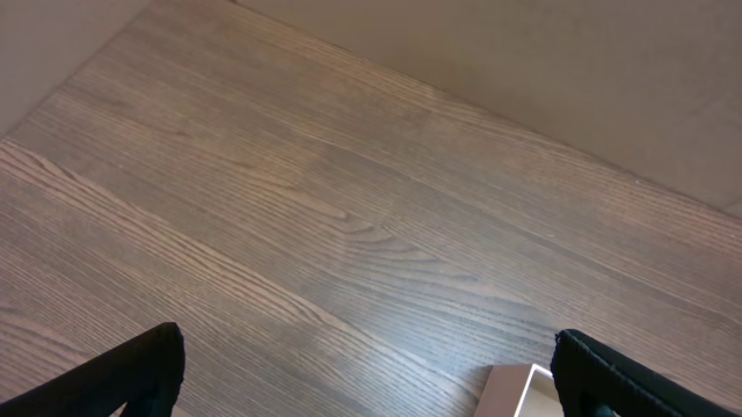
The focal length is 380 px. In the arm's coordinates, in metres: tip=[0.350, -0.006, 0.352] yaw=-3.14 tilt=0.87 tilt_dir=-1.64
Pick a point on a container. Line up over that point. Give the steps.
Container: at (516, 392)
Spot straight below the gripper: (342, 367)
Offset right in the image: about 0.160 m
Offset up in the image: about -0.022 m
Image right, in the arm's axes = (cos(yaw), sin(yaw)) = (cos(-3.14), sin(-3.14)) = (-1.000, -0.002)
Image up, in the arm's axes = (-sin(yaw), cos(yaw)) = (0.002, -1.000)
Move = offset right * image right + offset up * image up = 0.160 * (-1.000, -0.002) + (-0.022) * (0.002, -1.000) = (-0.160, 0.022) m
New position = tip + move = (0.350, -0.006) + (-0.160, 0.022) = (0.190, 0.016) m
Length of the move = sqrt((-0.160)^2 + 0.022^2) = 0.162 m
Already lined up (within 0.02 m)? 0.162 >= 0.02, so no
